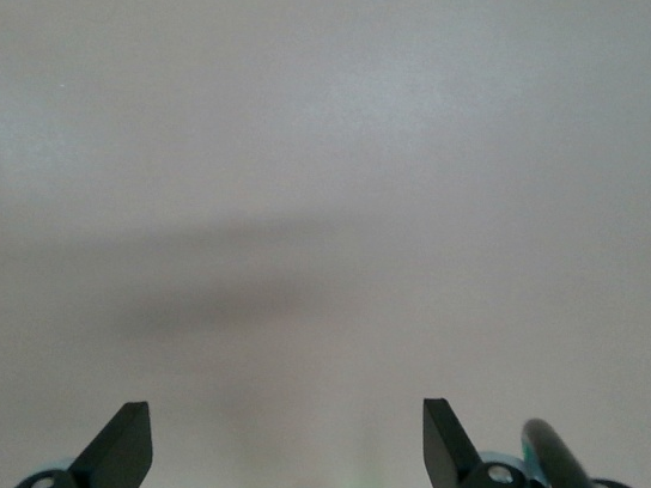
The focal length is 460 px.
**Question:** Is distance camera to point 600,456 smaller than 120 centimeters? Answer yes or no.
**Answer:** yes

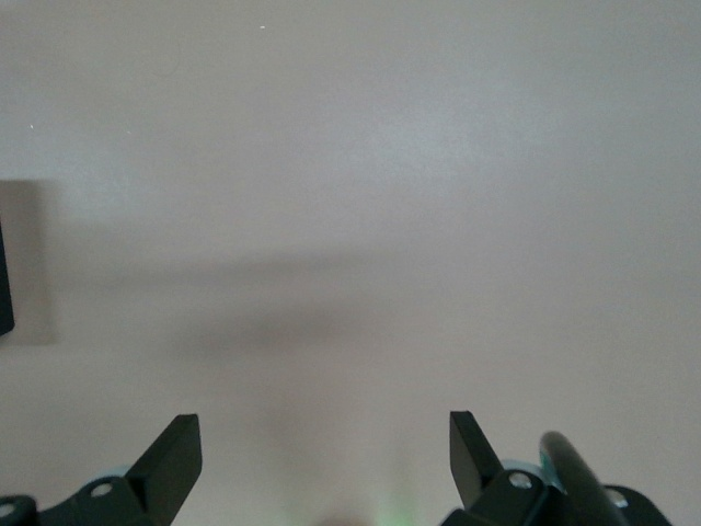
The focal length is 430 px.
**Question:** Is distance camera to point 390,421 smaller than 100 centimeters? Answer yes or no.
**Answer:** yes

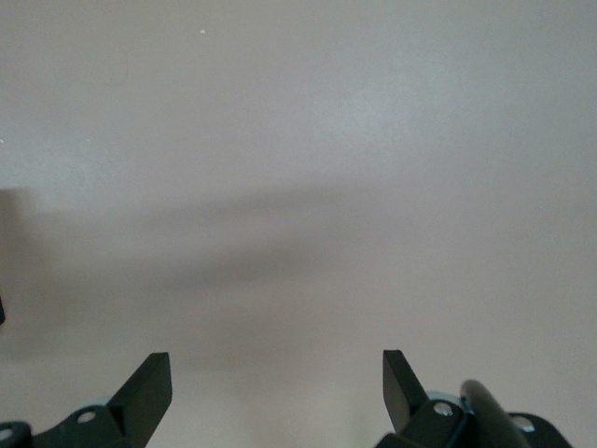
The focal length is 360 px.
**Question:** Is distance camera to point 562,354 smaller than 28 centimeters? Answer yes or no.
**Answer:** no

